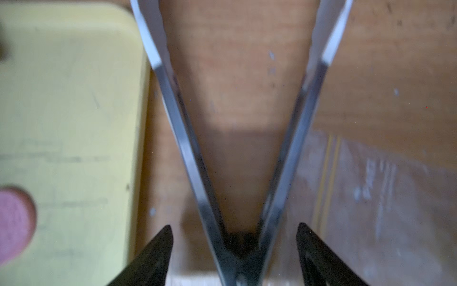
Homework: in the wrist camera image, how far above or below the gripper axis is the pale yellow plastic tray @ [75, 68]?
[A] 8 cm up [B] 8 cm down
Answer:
[A]
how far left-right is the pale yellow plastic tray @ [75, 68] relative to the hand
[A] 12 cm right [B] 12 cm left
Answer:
[B]
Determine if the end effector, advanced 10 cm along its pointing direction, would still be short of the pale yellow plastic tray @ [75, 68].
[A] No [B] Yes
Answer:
[A]
